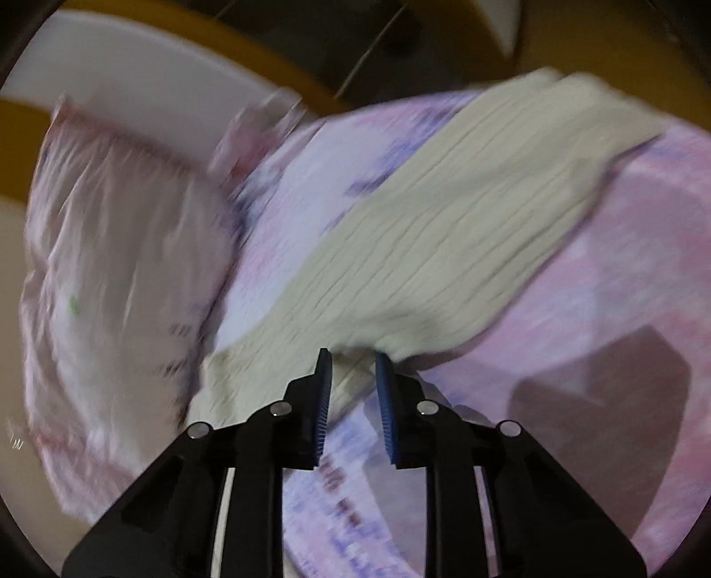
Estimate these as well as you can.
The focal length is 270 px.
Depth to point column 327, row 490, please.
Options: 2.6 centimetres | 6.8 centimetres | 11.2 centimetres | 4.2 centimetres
11.2 centimetres
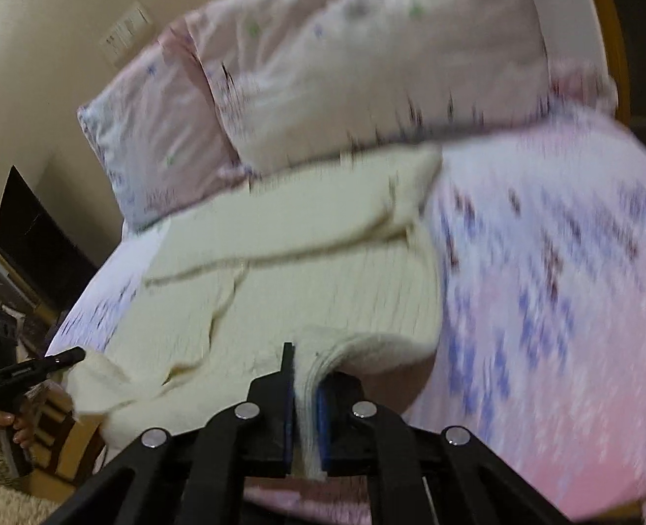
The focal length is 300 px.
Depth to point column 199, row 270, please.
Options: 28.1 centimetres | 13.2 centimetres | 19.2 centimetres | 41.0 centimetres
41.0 centimetres
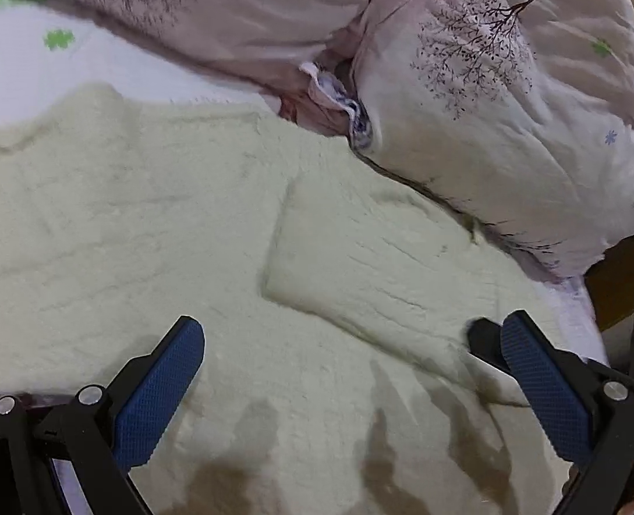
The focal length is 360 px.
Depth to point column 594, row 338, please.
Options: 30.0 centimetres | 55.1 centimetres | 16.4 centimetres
55.1 centimetres
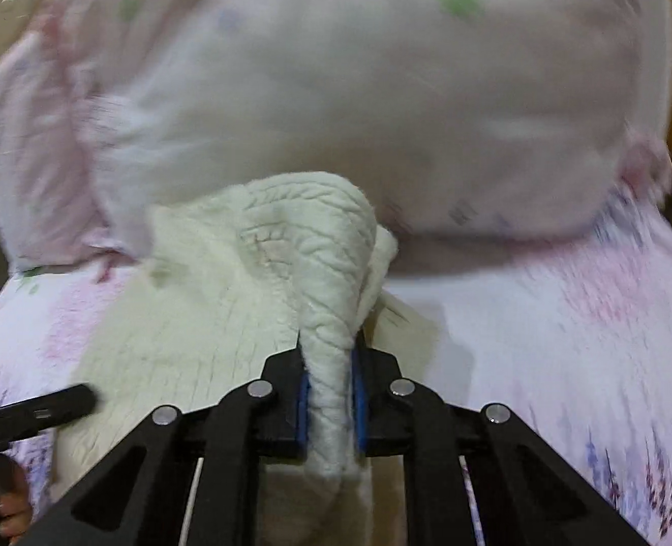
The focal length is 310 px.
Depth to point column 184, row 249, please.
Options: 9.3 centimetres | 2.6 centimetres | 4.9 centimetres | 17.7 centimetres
17.7 centimetres
